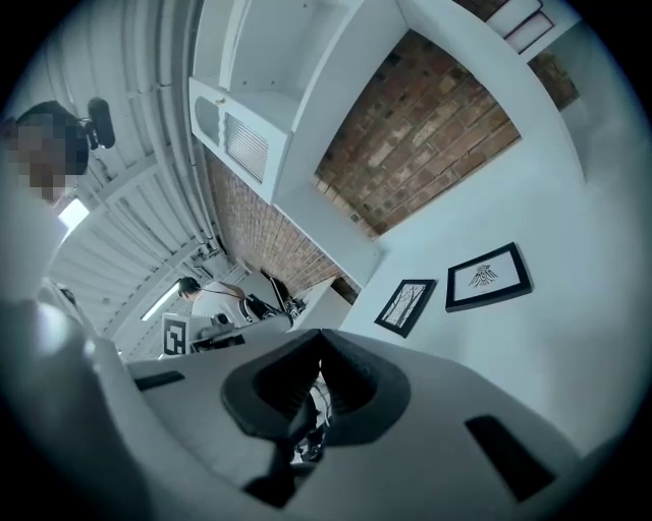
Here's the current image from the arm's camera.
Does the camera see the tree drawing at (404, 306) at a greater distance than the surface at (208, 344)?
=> Yes.
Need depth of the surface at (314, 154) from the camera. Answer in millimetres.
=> 517 mm.
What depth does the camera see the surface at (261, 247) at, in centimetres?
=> 191.7 cm or so.
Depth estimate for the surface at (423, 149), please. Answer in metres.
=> Approximately 0.414 m.
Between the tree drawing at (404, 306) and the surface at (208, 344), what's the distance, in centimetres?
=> Close to 39.5 cm.
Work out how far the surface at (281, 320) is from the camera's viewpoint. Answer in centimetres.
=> It's about 19.4 cm away.
